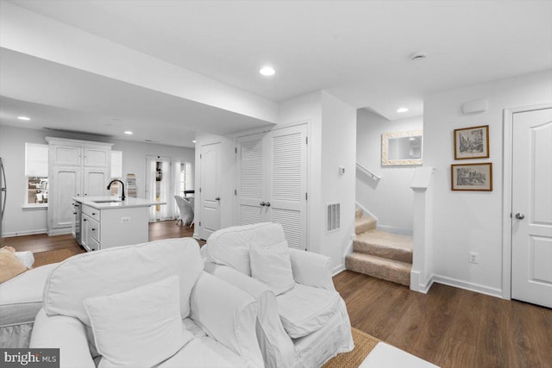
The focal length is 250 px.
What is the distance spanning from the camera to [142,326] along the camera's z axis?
1.17 metres

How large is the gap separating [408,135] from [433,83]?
1658 mm

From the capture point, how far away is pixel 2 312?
118 centimetres

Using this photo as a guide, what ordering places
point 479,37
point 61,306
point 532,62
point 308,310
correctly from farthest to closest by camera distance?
point 532,62, point 479,37, point 308,310, point 61,306

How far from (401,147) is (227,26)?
382 centimetres

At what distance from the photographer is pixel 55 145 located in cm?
552

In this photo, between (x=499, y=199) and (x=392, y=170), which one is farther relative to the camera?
(x=392, y=170)

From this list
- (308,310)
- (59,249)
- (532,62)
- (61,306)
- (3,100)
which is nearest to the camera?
(61,306)

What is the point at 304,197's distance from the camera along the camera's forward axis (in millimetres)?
3336

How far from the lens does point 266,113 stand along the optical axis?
354 centimetres

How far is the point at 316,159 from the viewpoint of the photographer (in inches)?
127

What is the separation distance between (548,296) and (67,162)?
830 cm

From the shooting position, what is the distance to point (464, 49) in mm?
2258

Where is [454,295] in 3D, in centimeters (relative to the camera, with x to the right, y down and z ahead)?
(206, 128, 289)

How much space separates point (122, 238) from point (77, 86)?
2.21 metres

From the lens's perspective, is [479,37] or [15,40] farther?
[479,37]

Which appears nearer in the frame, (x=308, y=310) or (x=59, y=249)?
(x=308, y=310)

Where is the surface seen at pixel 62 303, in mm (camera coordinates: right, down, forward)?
(-970, 545, 1139)

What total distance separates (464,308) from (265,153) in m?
3.01

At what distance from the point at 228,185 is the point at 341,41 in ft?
10.1

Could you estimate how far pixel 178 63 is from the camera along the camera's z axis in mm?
2572

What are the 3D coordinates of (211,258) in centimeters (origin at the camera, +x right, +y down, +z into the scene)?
(-46, 54, 181)

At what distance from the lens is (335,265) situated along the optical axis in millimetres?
3486
